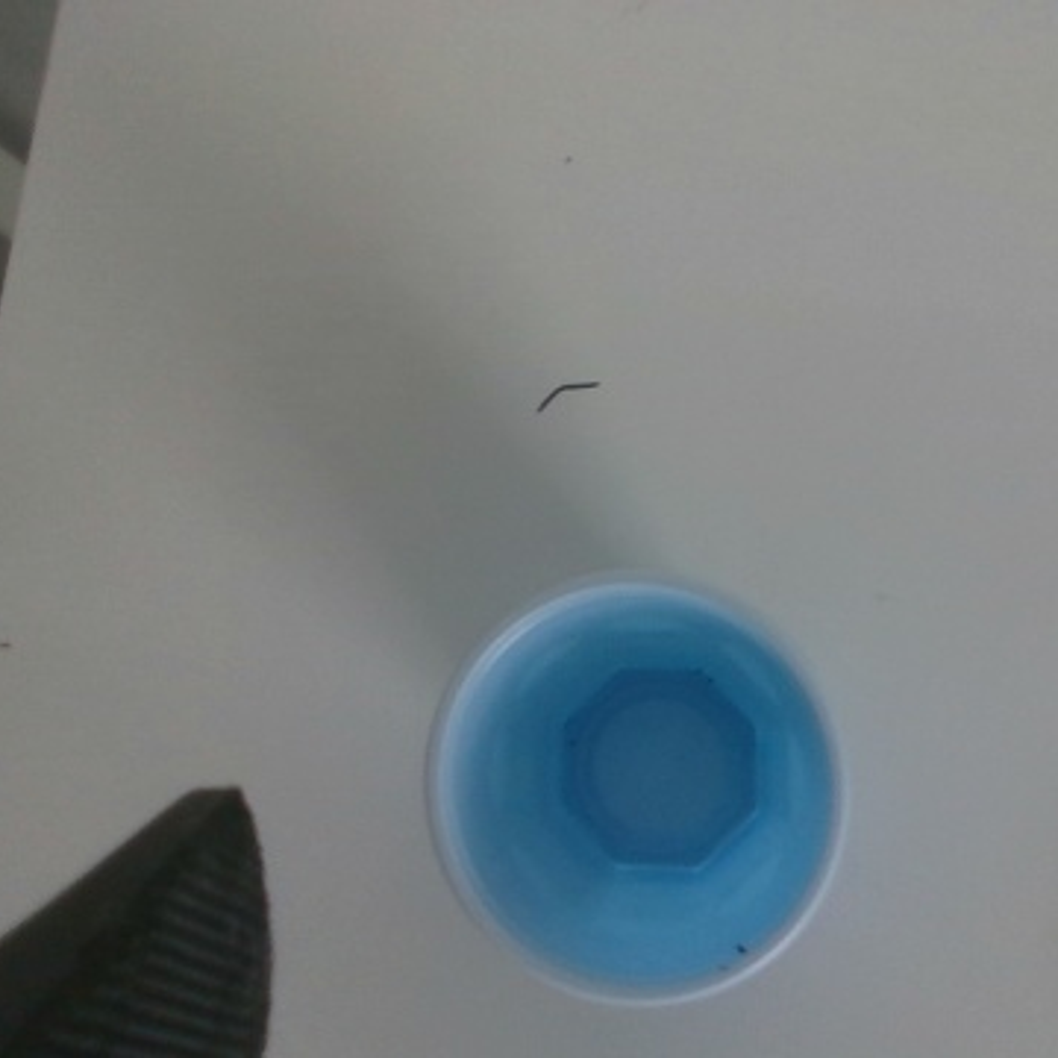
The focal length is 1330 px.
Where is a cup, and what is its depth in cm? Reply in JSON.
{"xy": [633, 780], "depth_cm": 30.7}
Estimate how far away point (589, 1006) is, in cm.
30.2
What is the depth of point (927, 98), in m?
0.337
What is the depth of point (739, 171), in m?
0.337
